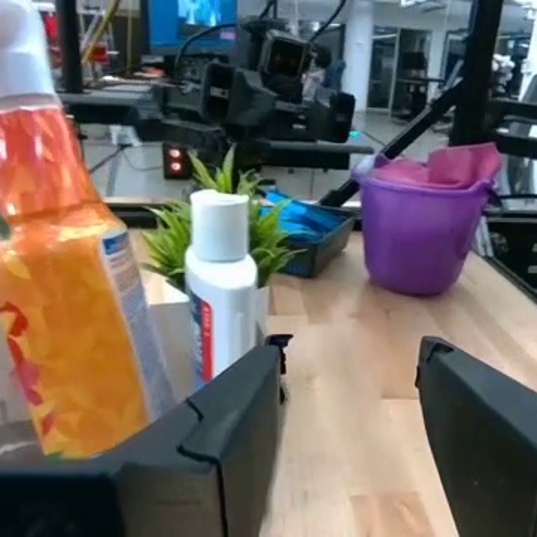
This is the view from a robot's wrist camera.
(1) How much left-right adjustment before the fingers are lined up with the small white bottle?
1. left 5.0 cm
2. right 5.0 cm
Solution: 1.
(2) How far in front of the tool tip does the white trigger sit along the tool axis, ignoring sideways offset?
1. 15.1 cm
2. 25.7 cm
3. 43.8 cm
Solution: 1.
(3) Sideways, where's the white trigger compared to the fingertips?
1. left 15.4 cm
2. right 15.4 cm
Solution: 1.
(4) Given the gripper's current pointing direction, how far ahead of the fingertips is the small white bottle?
1. 5.1 cm
2. 2.5 cm
3. 20.6 cm
4. 10.2 cm
Solution: 4.
